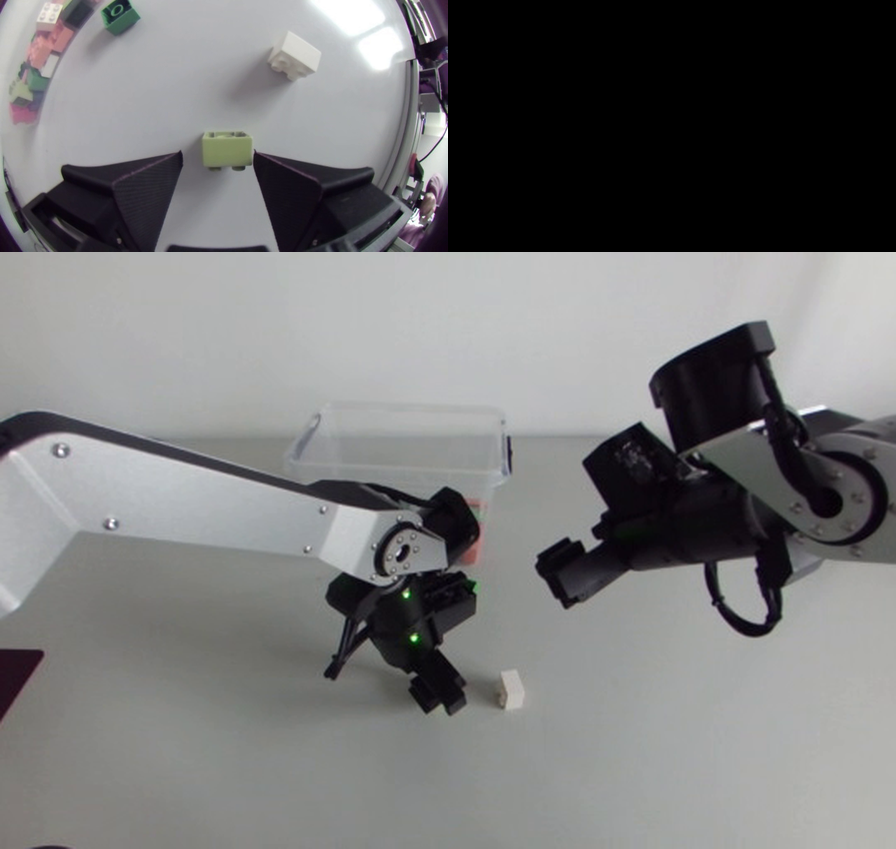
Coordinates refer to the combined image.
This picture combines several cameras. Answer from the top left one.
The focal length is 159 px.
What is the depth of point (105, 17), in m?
0.103
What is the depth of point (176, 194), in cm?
12.7
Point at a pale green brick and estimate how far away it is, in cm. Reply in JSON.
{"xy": [227, 148], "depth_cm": 9.6}
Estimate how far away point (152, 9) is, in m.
0.124
